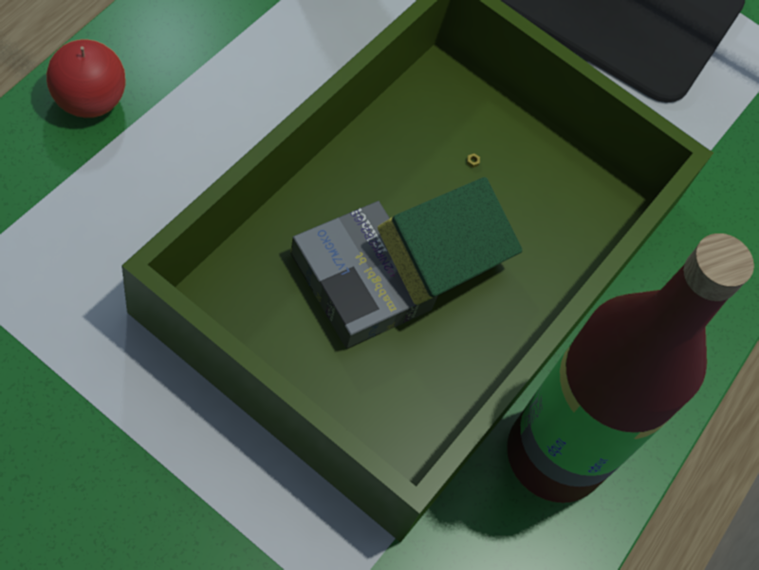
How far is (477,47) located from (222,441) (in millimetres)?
402

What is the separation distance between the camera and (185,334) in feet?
2.58

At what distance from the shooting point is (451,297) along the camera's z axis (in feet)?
2.89

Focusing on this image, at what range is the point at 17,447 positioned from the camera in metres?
0.78

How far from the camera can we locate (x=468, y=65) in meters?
0.99

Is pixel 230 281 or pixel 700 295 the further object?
pixel 230 281

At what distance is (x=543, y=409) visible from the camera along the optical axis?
2.455ft

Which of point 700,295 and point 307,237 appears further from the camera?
point 307,237

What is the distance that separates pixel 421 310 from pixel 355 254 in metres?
0.07

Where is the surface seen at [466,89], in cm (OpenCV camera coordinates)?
(7.4, -16.6, 97.5)

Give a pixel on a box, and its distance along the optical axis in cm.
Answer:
[356,275], 84.7 cm

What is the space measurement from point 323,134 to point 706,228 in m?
0.33

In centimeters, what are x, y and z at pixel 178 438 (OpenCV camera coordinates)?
(-14.1, 10.8, 80.3)

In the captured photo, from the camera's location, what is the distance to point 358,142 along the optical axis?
0.93 meters

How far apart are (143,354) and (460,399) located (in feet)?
0.77

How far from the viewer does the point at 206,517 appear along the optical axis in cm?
78.1

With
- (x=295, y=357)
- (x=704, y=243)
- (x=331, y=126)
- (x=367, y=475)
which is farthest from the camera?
(x=331, y=126)

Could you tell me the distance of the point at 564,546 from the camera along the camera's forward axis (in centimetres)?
80.8
